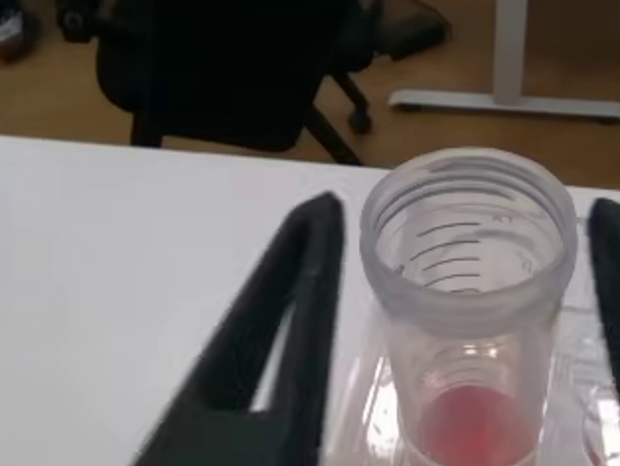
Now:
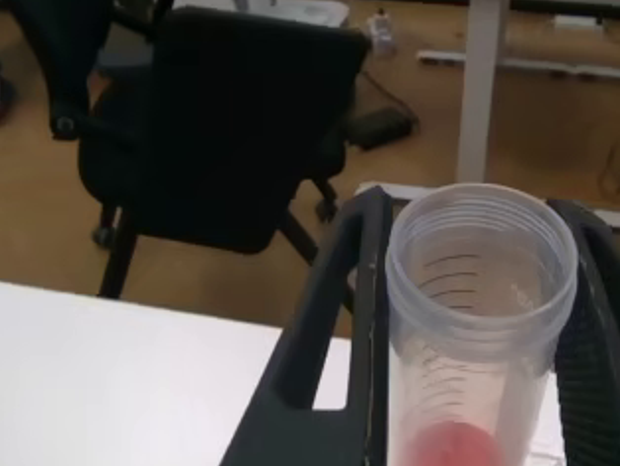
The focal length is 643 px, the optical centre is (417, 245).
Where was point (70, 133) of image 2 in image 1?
[81, 31]
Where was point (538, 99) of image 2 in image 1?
out of view
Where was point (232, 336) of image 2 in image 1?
[236, 173]
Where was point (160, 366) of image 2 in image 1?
[155, 205]
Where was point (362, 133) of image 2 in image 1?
[392, 42]
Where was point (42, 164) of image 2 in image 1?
[70, 91]
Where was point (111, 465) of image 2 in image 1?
[97, 305]
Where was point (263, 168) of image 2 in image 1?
[284, 57]
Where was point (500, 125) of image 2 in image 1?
[538, 26]
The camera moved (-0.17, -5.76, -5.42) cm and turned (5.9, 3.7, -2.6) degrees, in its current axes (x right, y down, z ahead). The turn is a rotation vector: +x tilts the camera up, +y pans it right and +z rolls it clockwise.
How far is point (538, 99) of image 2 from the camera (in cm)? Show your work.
In image 1: out of view, so can't triangulate
Depth by eye ≈ 219.3 cm
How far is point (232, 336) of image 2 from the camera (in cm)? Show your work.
In image 1: (236, 173)
Lens distortion: small
Corrected for the turn = (236, 173) rotated by (-5.9, -3.7, 2.6) degrees = (194, 230)
Shift in y = 230 − 336 = -106 px
Pixels from centre = 230 − 245 = -15 px
Depth = (focal length × move down − pixels from centre × move ahead) / shift = (643 × (-5.76) − (-15) × (-5.42)) / (-106) = (-3703.68 − 81.3) / (-106) = -3784.98 / (-106) = 35.7 cm
